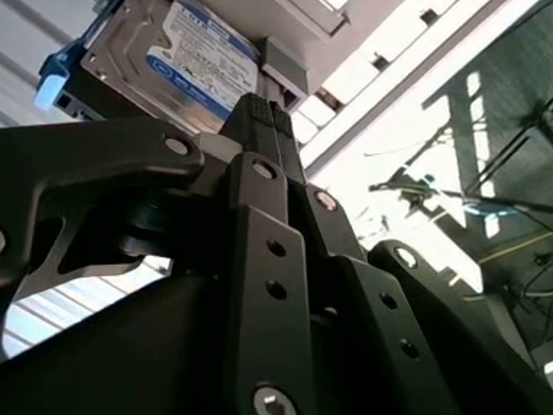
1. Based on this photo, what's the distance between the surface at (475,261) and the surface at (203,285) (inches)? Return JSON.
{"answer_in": 61.3}
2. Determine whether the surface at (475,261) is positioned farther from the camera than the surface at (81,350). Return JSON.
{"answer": true}
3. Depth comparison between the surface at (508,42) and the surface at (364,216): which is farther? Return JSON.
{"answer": "surface at (364,216)"}
